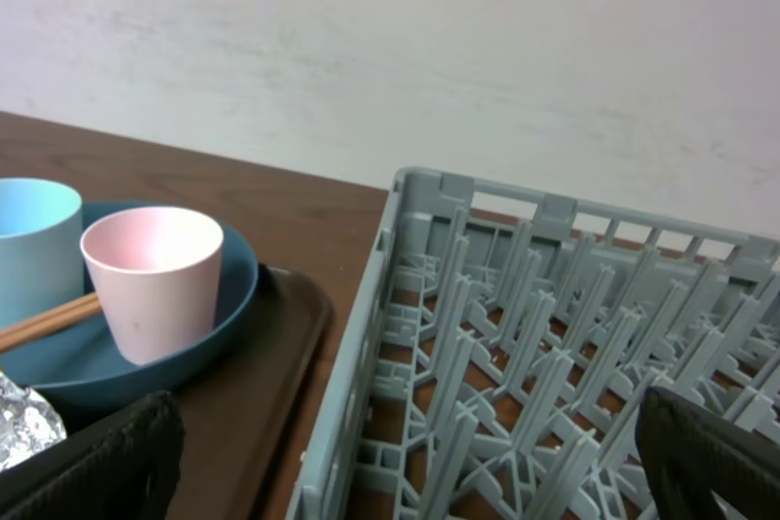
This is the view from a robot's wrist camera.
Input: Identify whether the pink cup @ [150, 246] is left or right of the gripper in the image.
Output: left
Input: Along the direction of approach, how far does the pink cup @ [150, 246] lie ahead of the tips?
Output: 20.5 centimetres
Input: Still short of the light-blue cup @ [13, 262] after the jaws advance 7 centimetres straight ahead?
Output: yes
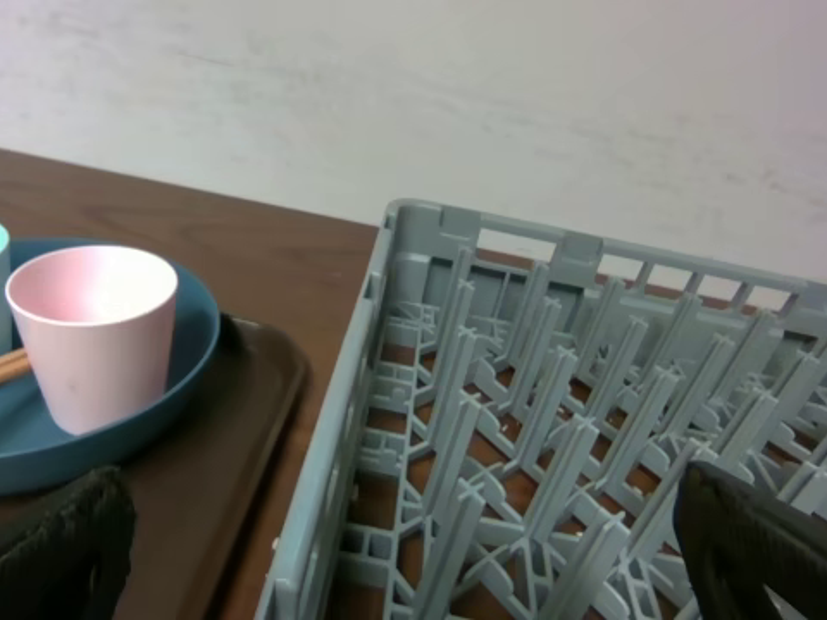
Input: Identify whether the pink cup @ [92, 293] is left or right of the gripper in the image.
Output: left
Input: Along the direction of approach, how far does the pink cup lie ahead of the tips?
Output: 20.5 centimetres
